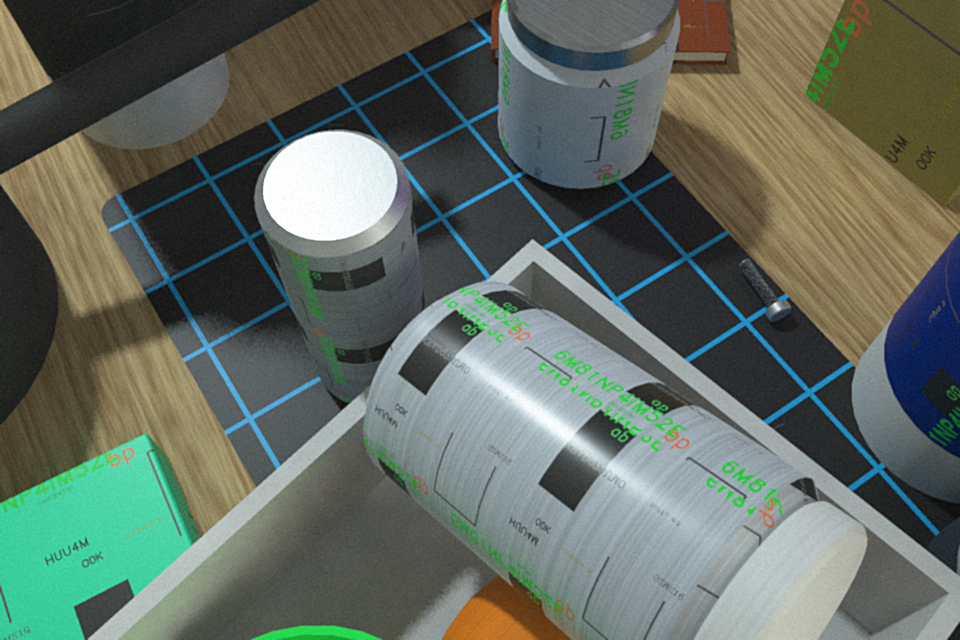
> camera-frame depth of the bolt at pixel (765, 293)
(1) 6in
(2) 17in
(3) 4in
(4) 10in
2
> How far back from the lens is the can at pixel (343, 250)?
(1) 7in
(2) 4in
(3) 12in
3
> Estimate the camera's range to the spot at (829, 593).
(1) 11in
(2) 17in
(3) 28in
1
